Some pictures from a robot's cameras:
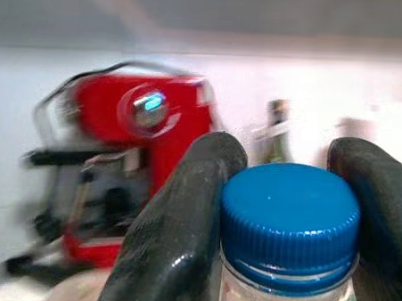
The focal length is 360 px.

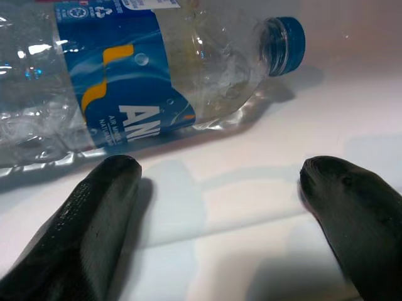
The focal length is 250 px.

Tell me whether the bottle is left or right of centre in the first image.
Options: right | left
right
